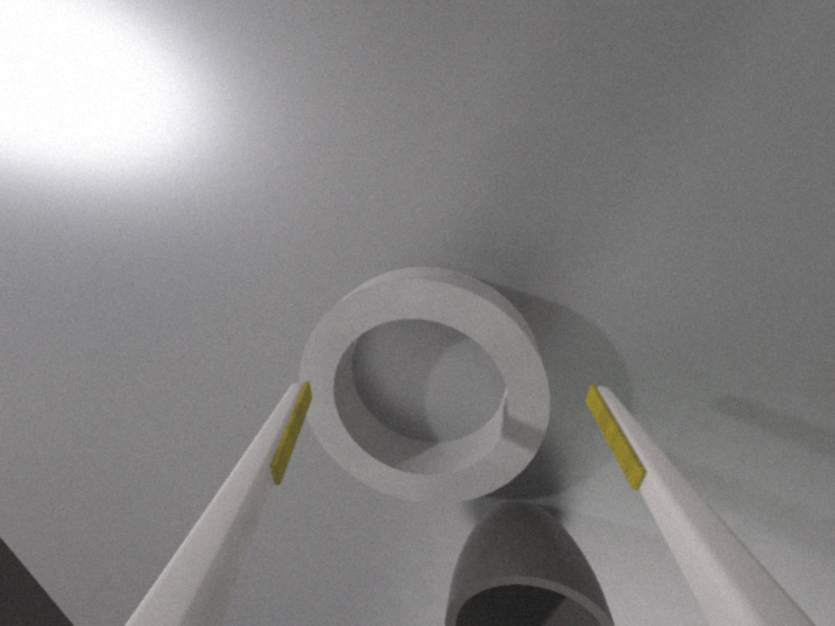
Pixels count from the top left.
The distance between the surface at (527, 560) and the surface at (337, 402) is 10.2 cm.
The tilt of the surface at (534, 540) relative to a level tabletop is 81°.
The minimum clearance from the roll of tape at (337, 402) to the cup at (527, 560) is 1.7 cm.
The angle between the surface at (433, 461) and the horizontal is 90°.
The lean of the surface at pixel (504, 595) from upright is 19°.
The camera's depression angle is 69°.
